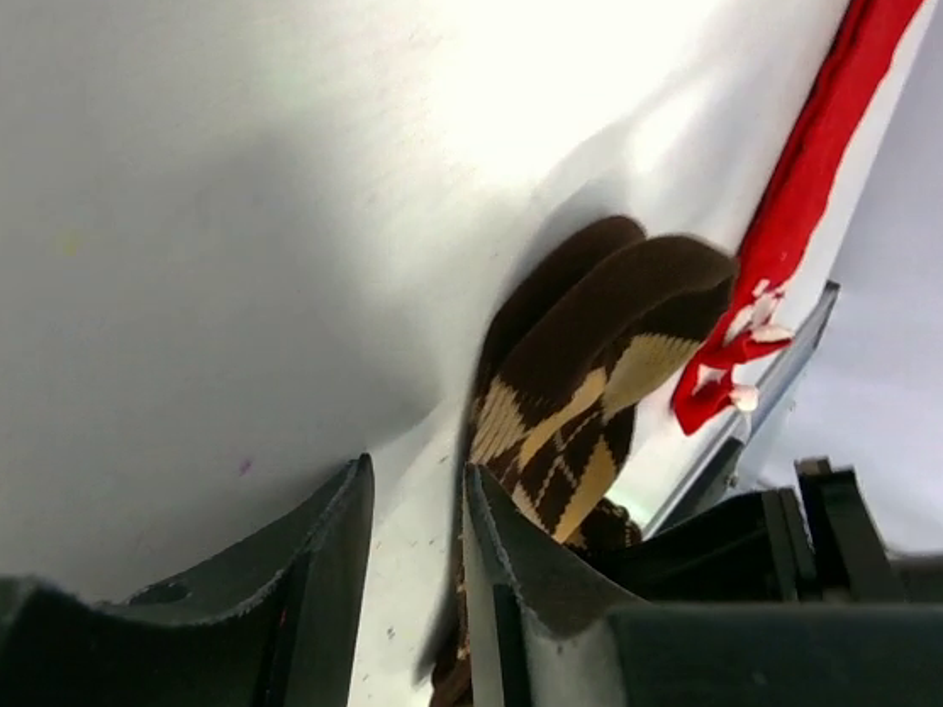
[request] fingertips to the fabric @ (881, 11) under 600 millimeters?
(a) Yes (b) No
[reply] a
